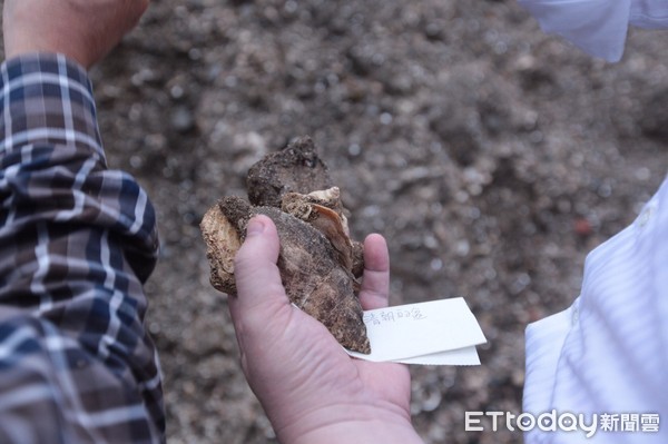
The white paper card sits 553 mm from the camera.
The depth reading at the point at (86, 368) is 428 mm.
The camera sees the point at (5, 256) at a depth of 488 mm.
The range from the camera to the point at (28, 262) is 485 mm.
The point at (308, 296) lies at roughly 541 mm from the camera.
